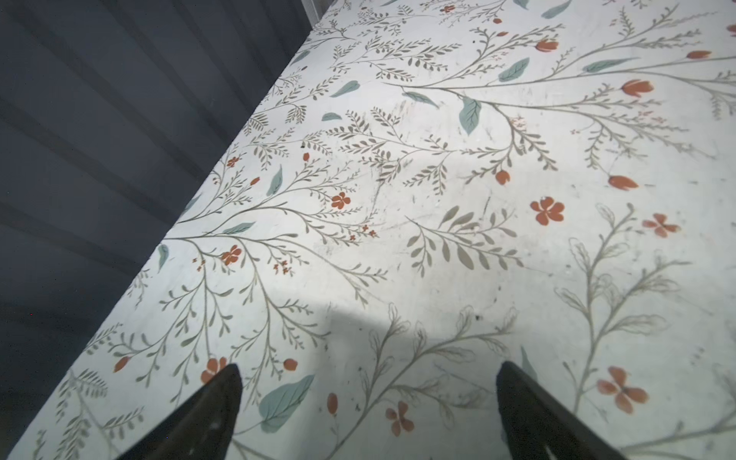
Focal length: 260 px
> How much greater is the camera distance to point 517,147 than to point 368,376?
Looks like 4.5 centimetres.
> What's the difference between how far point 398,62 is and how far point 389,139 is from the camera?
Looks like 5.8 centimetres.
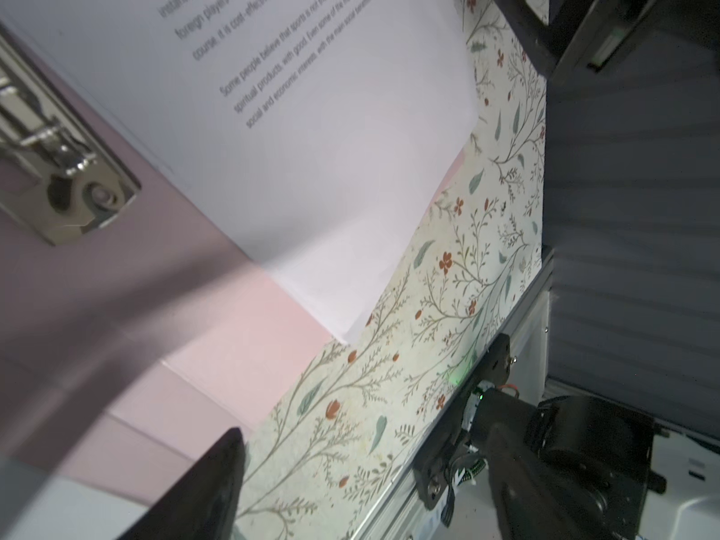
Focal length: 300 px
> How much greater is the camera distance to point 640,110 than to point 20,356?
Looks like 27.6 centimetres.
> What's the difference between how far point 456,226 is and how far point 251,234 is from the camera?
Looks like 12.9 centimetres.
